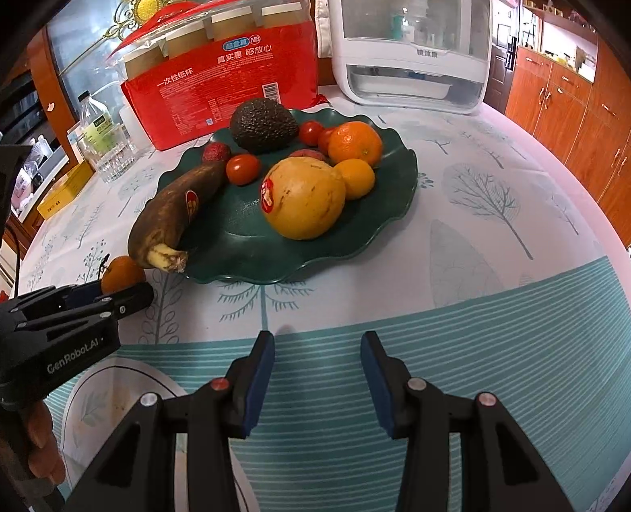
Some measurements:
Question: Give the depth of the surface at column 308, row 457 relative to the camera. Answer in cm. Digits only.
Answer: 9.1

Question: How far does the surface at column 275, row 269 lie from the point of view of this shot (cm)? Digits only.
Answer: 13.7

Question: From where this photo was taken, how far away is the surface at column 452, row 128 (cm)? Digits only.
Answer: 28.0

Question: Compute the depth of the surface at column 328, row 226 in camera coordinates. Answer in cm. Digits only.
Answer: 14.4

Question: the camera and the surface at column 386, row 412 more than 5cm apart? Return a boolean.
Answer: true

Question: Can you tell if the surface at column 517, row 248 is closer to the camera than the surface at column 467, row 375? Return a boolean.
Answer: false

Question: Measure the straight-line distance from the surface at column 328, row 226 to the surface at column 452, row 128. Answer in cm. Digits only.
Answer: 28.6

